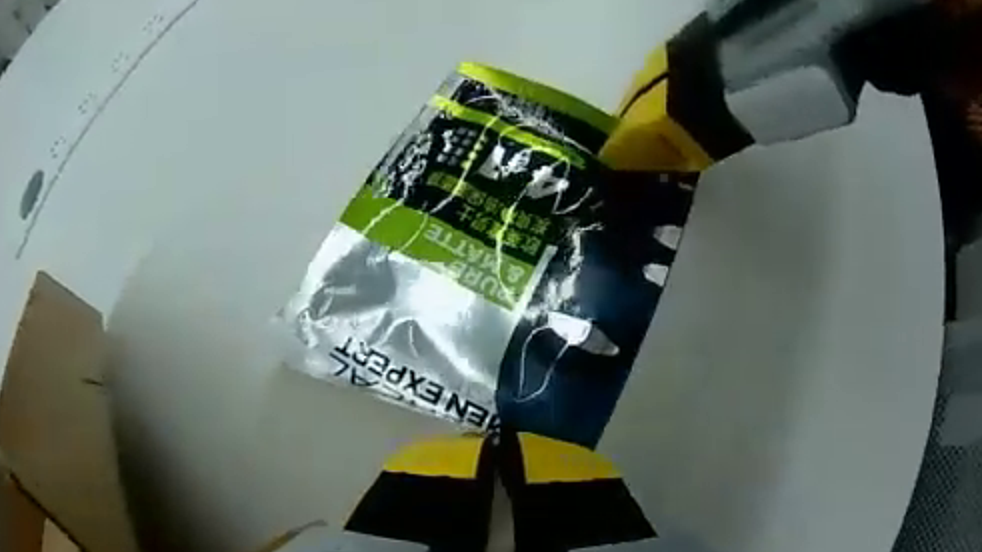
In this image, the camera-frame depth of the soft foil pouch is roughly 144 mm.
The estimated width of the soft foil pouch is 119 mm.
